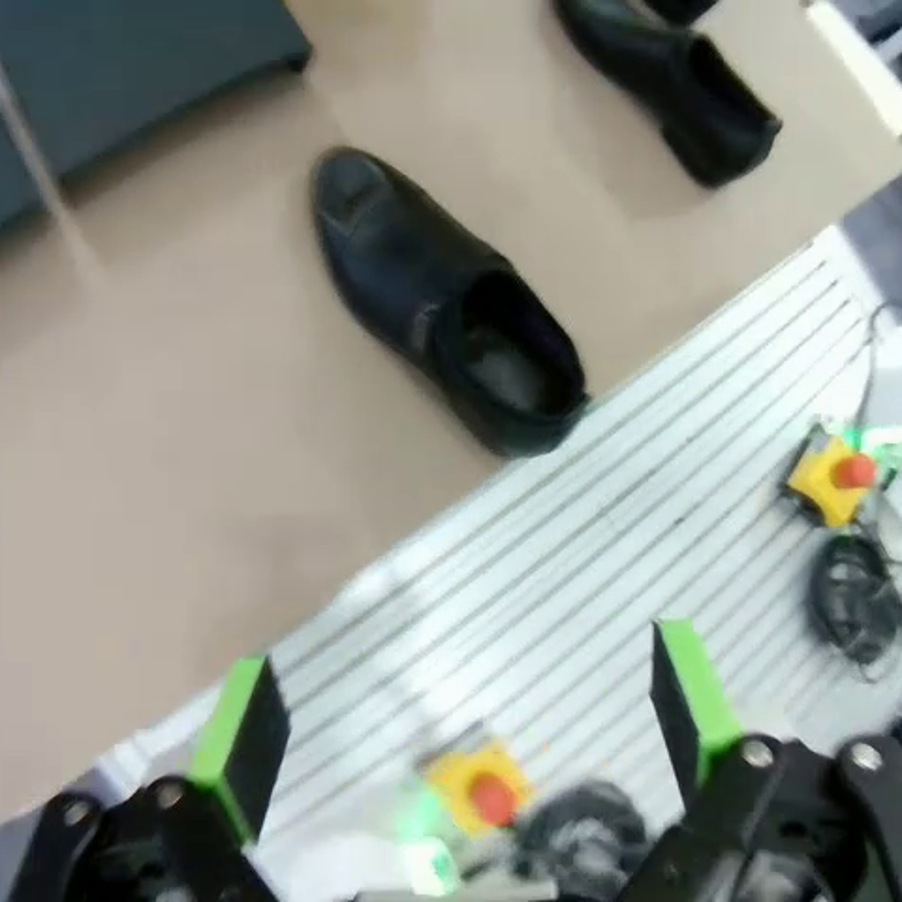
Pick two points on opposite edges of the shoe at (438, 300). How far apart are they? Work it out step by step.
True size ≈ 9.5 cm
Opposite edges: (392, 349), (489, 249)
Apparent size = √((489 − 392)² + (349 − 249)²) = 139 px
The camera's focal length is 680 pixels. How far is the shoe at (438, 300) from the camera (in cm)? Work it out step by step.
Depth = focal length × true size ÷ apparent size = 680 × 9.5 ÷ 139 = 46.5 cm
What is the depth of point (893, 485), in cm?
72.3
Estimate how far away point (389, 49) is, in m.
0.522
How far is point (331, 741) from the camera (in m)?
0.579
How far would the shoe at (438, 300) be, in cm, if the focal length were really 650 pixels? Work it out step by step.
Depth = focal length × true size ÷ apparent size = 650 × 9.5 ÷ 139 = 44.4 cm
